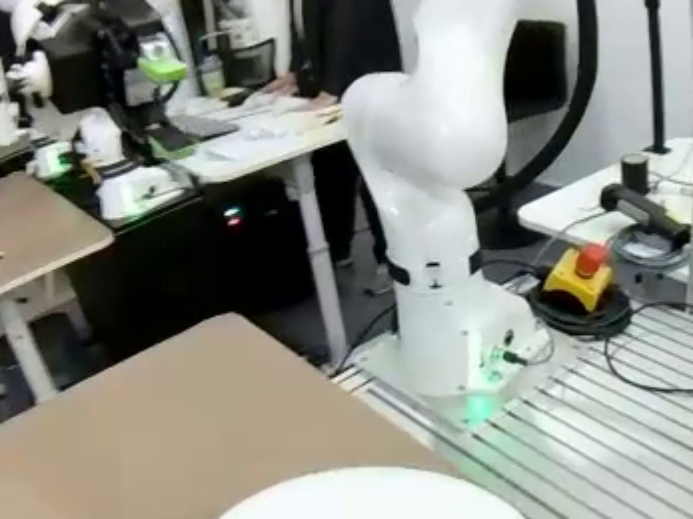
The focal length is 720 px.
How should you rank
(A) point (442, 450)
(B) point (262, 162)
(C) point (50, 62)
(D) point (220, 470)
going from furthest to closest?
(B) point (262, 162) > (A) point (442, 450) > (D) point (220, 470) > (C) point (50, 62)

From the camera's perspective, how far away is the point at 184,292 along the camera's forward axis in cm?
207.2

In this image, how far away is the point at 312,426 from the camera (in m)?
0.695

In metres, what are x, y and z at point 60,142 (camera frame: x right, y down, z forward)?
(-1.042, -0.446, 2.496)

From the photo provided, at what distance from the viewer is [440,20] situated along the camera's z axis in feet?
2.440

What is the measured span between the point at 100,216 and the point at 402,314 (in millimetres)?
1280

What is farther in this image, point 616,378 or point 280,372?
point 616,378

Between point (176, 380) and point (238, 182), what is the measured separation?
229.2cm

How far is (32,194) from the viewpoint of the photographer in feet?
7.314

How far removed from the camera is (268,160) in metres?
1.923

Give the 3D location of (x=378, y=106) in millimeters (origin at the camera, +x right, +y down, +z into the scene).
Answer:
(34, -169, 784)

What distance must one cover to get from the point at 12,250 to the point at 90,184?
1.601 ft

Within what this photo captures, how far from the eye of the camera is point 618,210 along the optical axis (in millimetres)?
1150

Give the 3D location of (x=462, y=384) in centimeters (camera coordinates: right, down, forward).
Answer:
(14.4, 15.4, 88.1)

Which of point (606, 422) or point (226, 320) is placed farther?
point (226, 320)

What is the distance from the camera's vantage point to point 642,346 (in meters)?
0.938

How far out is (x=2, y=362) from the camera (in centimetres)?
265.4

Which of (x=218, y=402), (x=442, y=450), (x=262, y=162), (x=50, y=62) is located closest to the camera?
(x=50, y=62)

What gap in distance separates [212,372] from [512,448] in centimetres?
36.2

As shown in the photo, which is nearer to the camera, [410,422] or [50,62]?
[50,62]

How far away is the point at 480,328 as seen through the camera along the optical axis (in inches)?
34.49

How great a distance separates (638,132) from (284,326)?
1692 millimetres

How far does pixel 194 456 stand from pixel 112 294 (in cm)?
143.6
